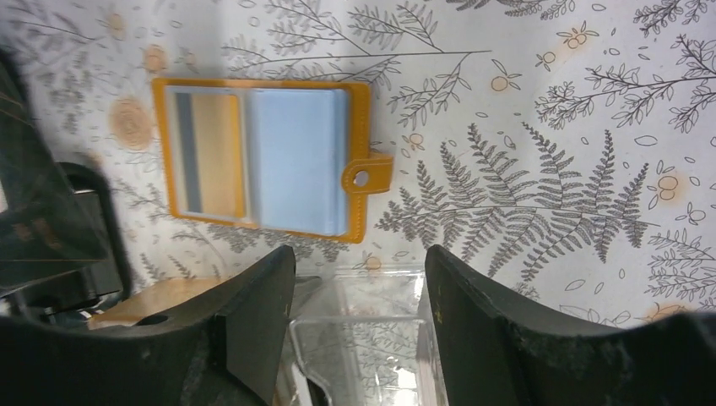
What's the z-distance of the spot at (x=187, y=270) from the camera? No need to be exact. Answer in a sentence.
The camera sees the spot at (x=187, y=270) at a depth of 31 cm.

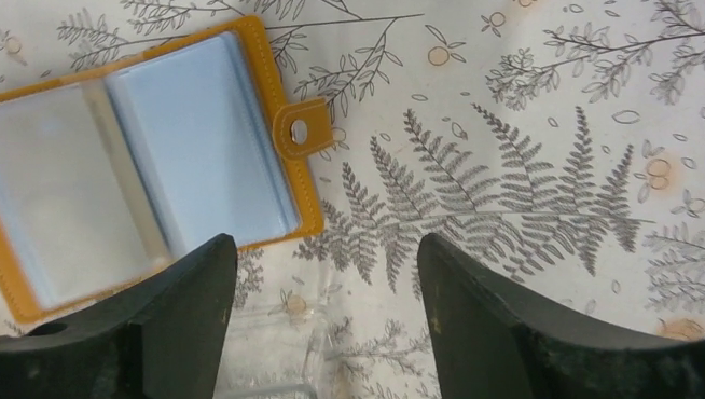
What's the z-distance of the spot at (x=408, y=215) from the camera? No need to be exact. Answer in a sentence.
The camera sees the spot at (x=408, y=215) at a depth of 22 cm.

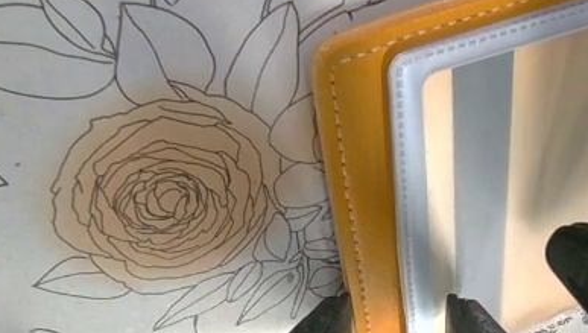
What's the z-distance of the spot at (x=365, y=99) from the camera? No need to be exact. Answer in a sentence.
The camera sees the spot at (x=365, y=99) at a depth of 11 cm.

